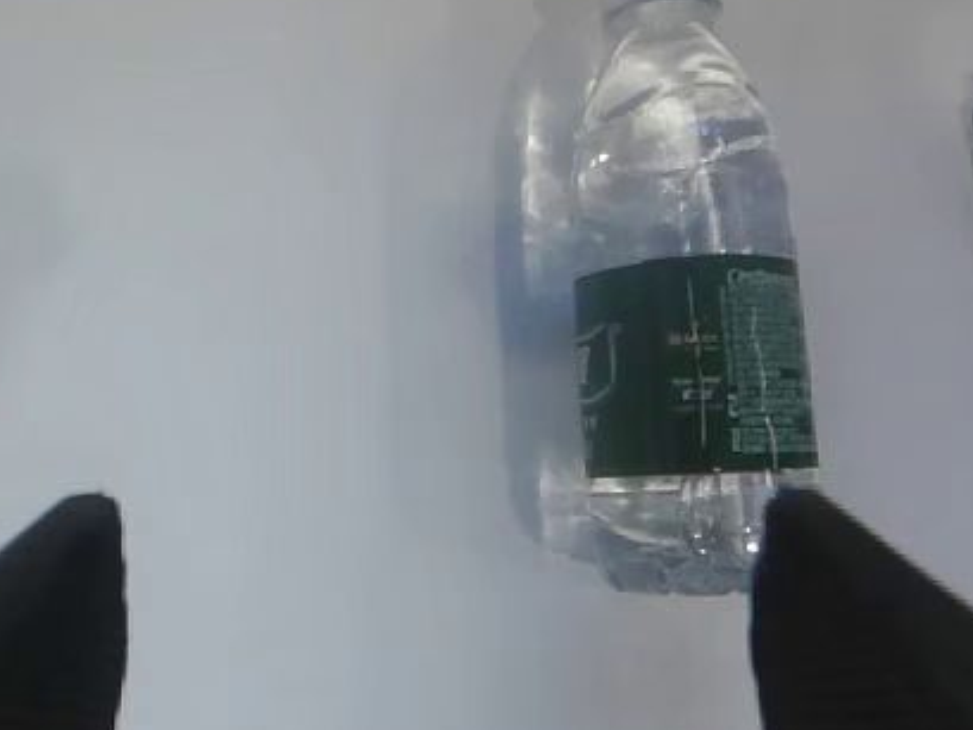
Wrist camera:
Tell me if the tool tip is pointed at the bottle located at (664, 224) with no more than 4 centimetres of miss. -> No.
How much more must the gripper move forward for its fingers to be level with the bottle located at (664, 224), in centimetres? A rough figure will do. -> 18
